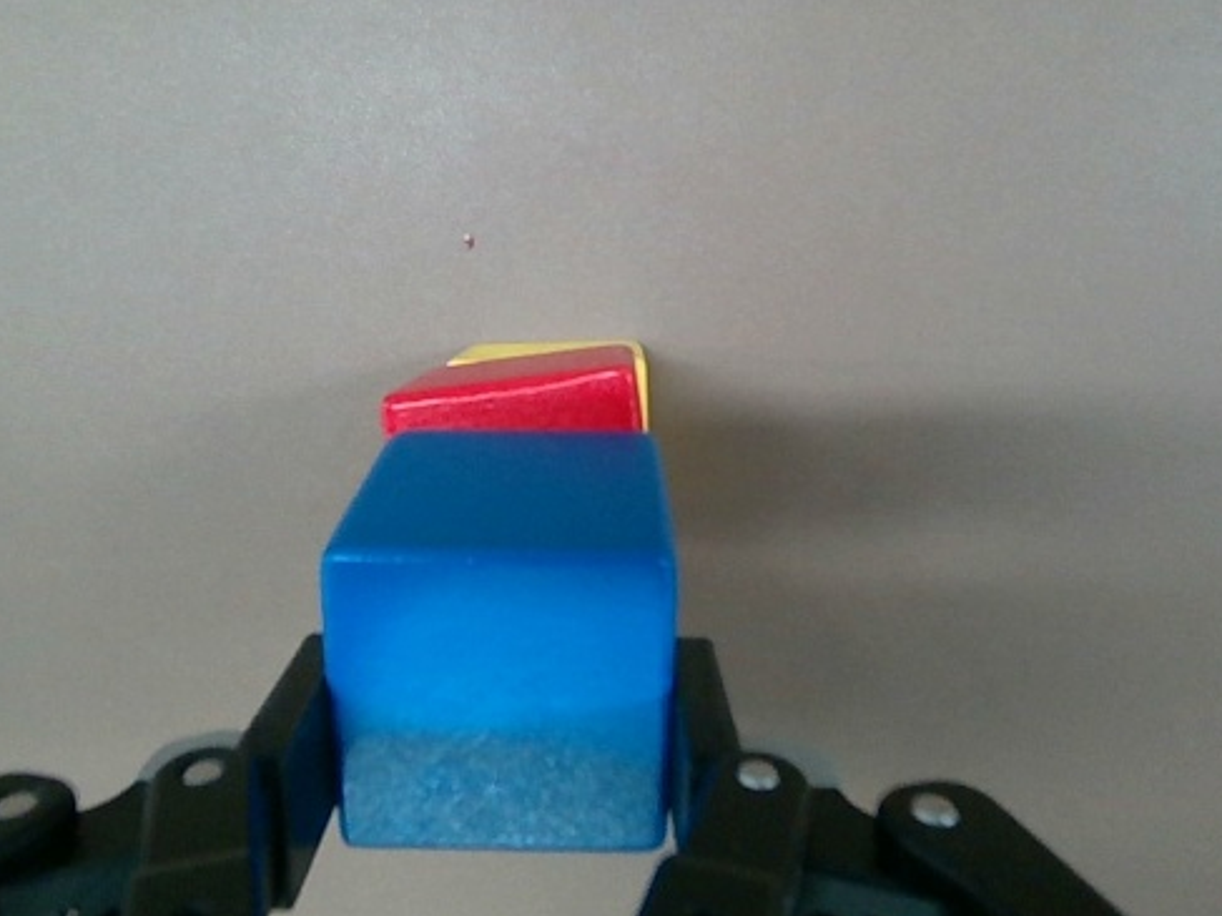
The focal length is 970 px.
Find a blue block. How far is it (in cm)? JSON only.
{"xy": [498, 568], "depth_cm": 12.7}
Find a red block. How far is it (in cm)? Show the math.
Location: (580, 387)
Edge pixels: (392, 393), (635, 388)
Size in the image = sqrt((635 - 392)**2 + (393 - 388)**2) = 243 px
Physical size ~ 5.0 cm
Distance from the camera = focal length * physical size / size in the image = 970 * 5.0 / 243 = 20.0 cm
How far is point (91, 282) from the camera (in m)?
0.284
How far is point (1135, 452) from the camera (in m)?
0.276
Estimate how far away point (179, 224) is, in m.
0.281
